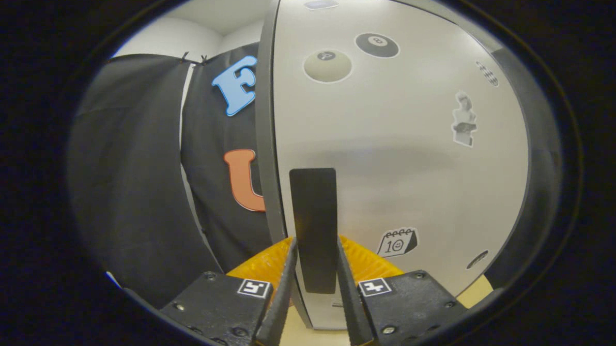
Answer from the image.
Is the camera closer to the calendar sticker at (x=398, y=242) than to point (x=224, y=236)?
Yes.
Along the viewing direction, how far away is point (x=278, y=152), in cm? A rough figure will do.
Roughly 15 centimetres.
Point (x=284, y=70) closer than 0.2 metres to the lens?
Yes.
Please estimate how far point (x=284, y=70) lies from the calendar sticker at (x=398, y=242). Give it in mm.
They're about 224 millimetres apart.
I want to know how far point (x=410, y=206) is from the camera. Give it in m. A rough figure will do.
0.13 metres, roughly.
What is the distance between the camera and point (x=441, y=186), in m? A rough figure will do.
Roughly 0.12 metres from the viewpoint.
